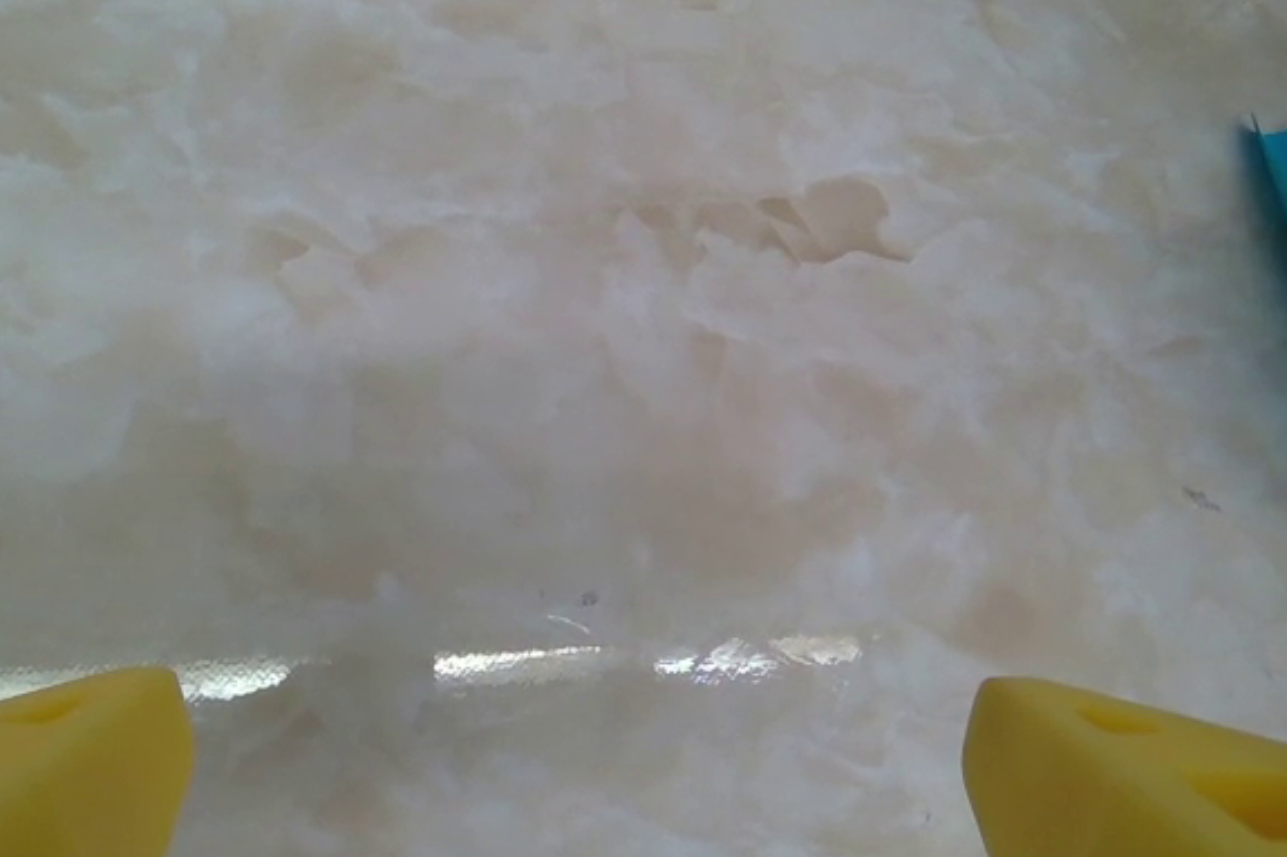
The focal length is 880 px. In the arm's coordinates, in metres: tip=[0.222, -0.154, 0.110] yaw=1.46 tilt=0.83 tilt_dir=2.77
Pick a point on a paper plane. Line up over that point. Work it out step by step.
Paper plane: pixel (1283, 173)
Spot straight below the gripper: (447, 708)
Offset right in the picture: about 0.256 m
Offset up in the picture: about 0.161 m
Picture right, in the arm's axes = (cos(yaw), sin(yaw)) = (cos(1.46), sin(1.46)) = (0.111, 0.994)
Picture up, in the arm's axes = (-sin(yaw), cos(yaw)) = (-0.994, 0.111)
Move = offset right * picture right + offset up * picture up = 0.256 * (0.111, 0.994) + 0.161 * (-0.994, 0.111) = (-0.132, 0.272) m
Goal = tip + move = (0.222, -0.154) + (-0.132, 0.272) = (0.090, 0.118) m
Distance to move = sqrt((-0.132)^2 + 0.272^2) = 0.302 m
Already lined up (within 0.02 m)? 0.302 >= 0.02, so no
